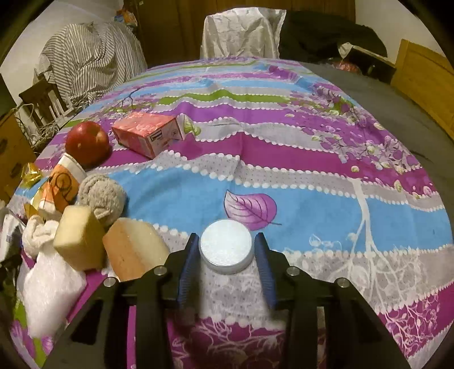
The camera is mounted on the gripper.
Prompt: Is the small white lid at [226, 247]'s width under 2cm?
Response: No.

